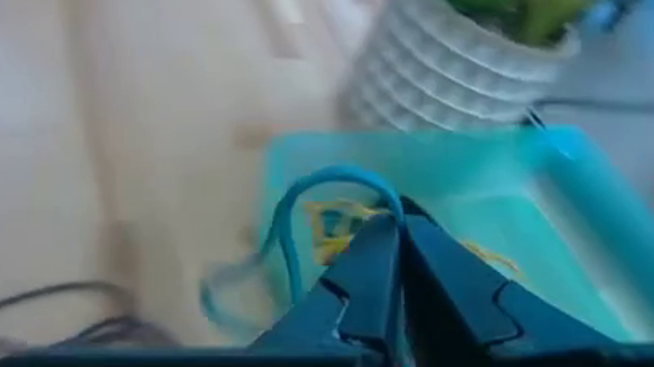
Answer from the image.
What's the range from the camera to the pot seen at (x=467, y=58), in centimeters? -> 30 cm.
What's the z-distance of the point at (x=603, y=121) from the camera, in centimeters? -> The depth is 245 cm.
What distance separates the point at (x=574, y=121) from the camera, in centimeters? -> I'd say 235 cm.
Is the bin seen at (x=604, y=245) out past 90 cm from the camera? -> No
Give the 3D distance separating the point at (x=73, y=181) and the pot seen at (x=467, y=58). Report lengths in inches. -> Around 9 in, point to point.
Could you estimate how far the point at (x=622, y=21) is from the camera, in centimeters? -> That's 354 cm.
